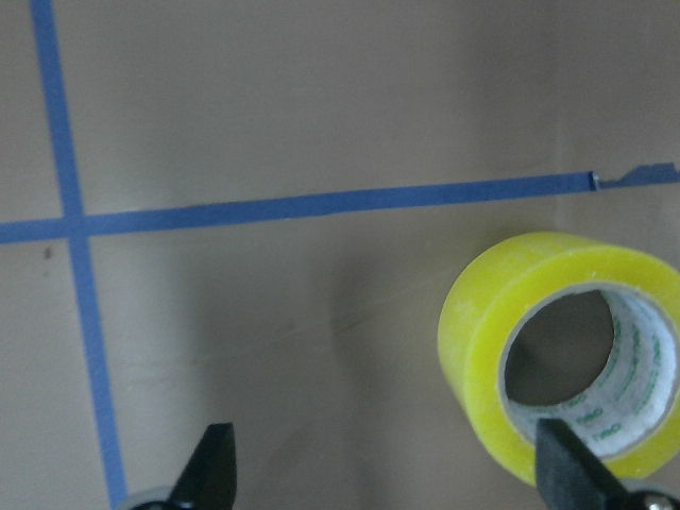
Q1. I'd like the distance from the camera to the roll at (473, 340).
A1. Looks like 20.4 cm.

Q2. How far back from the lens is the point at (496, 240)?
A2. I'd say 24.5 cm.

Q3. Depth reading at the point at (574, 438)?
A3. The camera is 13.0 cm from the point at (574, 438).

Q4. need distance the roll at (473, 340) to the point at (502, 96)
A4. Roughly 11.6 cm in a straight line.

